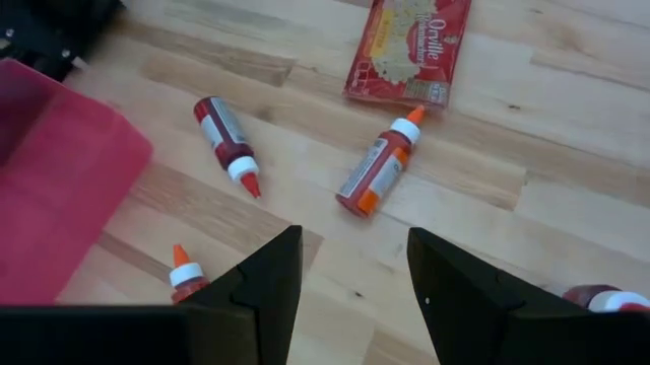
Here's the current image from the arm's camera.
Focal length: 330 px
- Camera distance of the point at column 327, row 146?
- 0.340 m
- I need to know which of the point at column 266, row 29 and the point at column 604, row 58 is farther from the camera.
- the point at column 266, row 29
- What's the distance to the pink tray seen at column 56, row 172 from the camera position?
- 0.382 m
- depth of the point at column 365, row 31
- 0.359 m
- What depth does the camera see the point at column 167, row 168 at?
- 0.364 m
